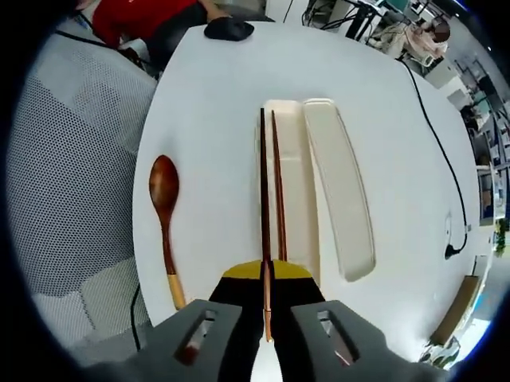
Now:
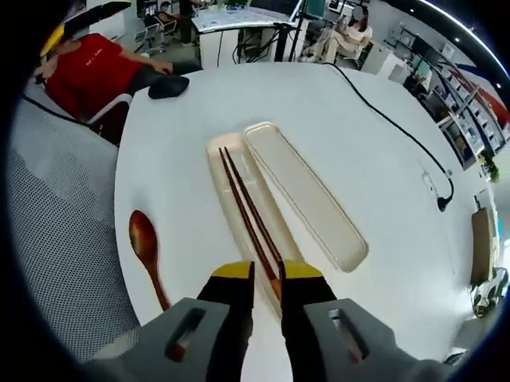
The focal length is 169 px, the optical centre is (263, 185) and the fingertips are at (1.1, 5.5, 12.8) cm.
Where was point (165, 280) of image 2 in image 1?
[175, 237]
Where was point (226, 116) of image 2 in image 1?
[288, 79]
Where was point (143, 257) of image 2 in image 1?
[159, 206]
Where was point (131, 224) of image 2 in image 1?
[154, 169]
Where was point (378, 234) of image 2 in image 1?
[388, 255]
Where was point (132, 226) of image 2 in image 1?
[155, 171]
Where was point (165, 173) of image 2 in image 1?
[205, 120]
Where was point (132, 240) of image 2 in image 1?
[151, 186]
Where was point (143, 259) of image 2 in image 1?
[157, 208]
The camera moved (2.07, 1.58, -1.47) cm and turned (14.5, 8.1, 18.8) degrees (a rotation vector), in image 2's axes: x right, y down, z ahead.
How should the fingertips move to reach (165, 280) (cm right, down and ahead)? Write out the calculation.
Same point in image 1: (175, 237)
Lens distortion: too large to triangulate
Estimated depth ≈ 14.2 cm
Right of the camera ≈ -11.0 cm
Down from the camera ≈ 10.6 cm
Offset = (right, down, depth) − fingertips = (-11.0, 10.6, 14.2) − (1.1, 5.5, 12.8) = (-12.1, 5.1, 1.4) cm
Between the fingers? no
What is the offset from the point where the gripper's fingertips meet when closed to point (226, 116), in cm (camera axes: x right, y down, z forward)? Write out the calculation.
Same point in image 1: (288, 79)
Lens distortion: too large to triangulate
Estimated depth ≈ 25.5 cm
Right of the camera ≈ -6.0 cm
Down from the camera ≈ -11.3 cm
Offset = (right, down, depth) − fingertips = (-6.0, -11.3, 25.5) − (1.1, 5.5, 12.8) = (-7.1, -16.8, 12.7) cm
Between the fingers? no
